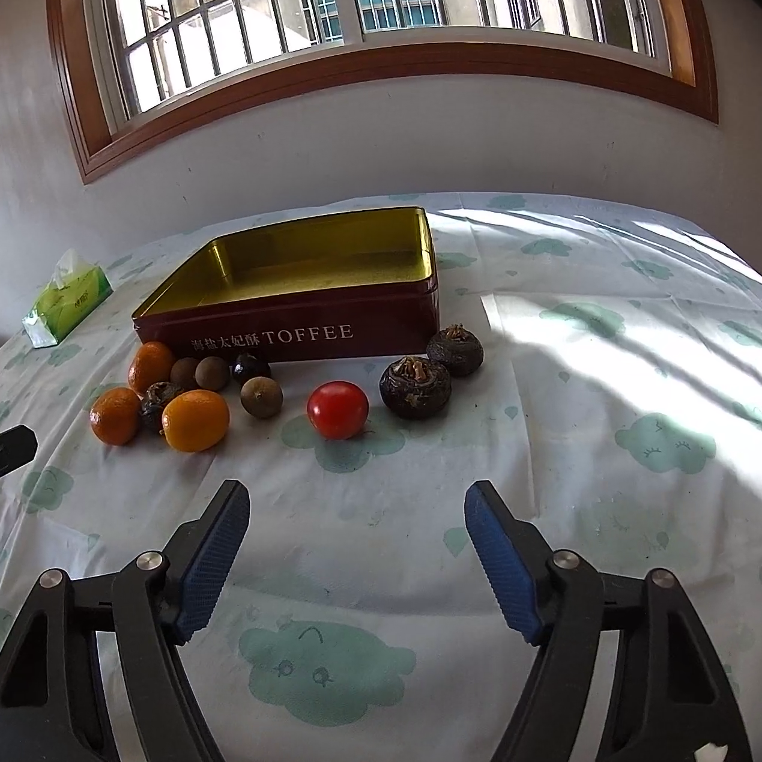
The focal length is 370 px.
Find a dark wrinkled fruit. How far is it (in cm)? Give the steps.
Location: (413, 386)
Edges: (379, 387), (450, 387)
Apparent size = 450 - 379 = 71 px
Physical size: about 3.8 cm
Distance = focal length * physical size / apparent size = 370 * 3.8 / 71 = 19.8 cm
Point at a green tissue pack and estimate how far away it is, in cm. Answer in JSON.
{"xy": [80, 286], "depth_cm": 41.4}
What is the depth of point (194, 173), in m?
0.675
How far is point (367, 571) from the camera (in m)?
0.137
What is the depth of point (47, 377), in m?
0.322
